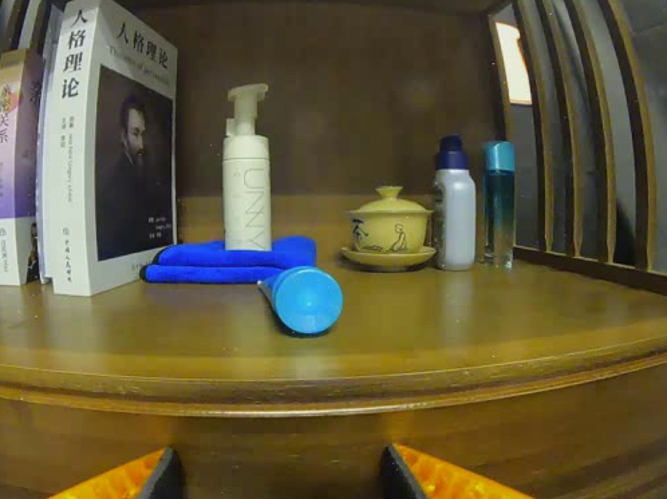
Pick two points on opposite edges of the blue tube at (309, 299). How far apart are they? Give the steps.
True size ≈ 3.4 cm
Edges: (274, 316), (339, 285)
Size in pixels = √((339 − 274)² + (316 − 285)²) = 72 px
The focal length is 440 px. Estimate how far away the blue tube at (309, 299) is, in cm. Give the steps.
Depth = focal length × true size ÷ size in pixels = 440 × 3.4 ÷ 72 = 20.8 cm
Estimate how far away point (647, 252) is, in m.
0.237
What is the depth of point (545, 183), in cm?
37.4
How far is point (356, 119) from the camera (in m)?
0.472
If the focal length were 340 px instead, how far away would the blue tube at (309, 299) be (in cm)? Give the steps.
Depth = focal length × true size ÷ size in pixels = 340 × 3.4 ÷ 72 = 16.1 cm
